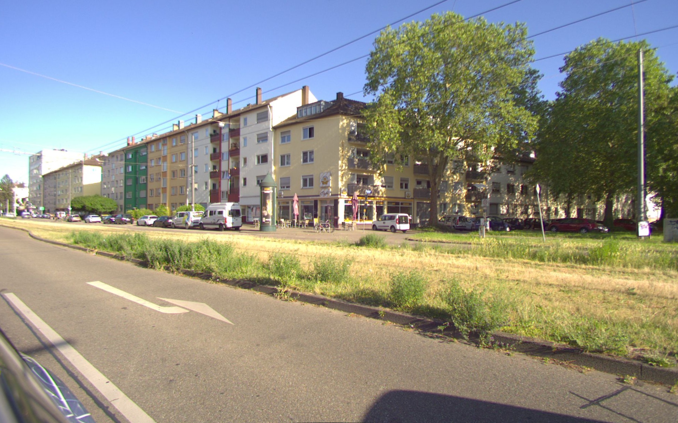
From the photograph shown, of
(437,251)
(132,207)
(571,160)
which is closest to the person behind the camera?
(437,251)

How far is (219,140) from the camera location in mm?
53206

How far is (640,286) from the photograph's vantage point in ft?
21.0

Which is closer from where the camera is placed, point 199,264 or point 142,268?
point 199,264

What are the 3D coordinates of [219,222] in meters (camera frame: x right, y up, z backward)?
(-11.52, -1.21, -35.53)

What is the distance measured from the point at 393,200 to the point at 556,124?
59.1 feet

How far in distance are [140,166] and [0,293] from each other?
7487cm

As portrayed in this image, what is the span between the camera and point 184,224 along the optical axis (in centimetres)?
4048

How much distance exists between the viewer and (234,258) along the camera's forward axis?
9.02m

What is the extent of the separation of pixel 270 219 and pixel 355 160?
1201 cm

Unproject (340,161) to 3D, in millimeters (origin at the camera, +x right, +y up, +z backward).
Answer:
(703, 5242, -38556)

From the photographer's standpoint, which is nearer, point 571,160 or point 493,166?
point 571,160

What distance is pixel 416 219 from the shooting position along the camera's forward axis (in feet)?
146

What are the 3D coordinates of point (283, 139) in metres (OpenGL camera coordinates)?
(-6.63, 9.12, -46.59)

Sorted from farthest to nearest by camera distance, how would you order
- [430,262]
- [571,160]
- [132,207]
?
1. [132,207]
2. [571,160]
3. [430,262]

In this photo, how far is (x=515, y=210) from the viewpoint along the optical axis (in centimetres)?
5526

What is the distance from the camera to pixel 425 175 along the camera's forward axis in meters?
44.1

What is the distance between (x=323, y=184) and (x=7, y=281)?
32.6 metres

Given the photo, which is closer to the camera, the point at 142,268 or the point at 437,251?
the point at 142,268

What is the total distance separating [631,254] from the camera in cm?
950

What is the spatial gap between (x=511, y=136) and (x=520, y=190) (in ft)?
93.5

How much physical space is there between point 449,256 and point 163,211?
191 feet

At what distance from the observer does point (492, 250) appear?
11563mm
